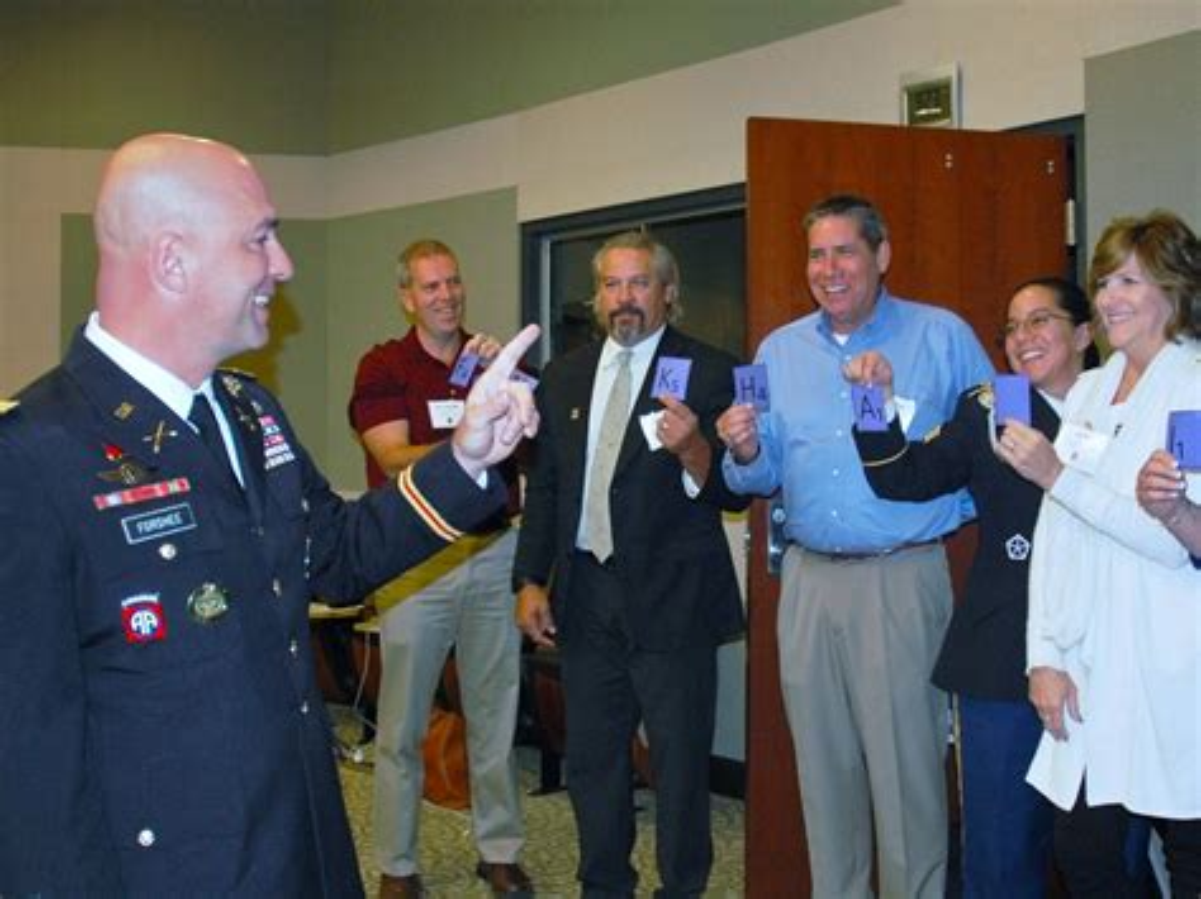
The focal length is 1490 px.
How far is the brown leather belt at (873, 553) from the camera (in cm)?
353.1
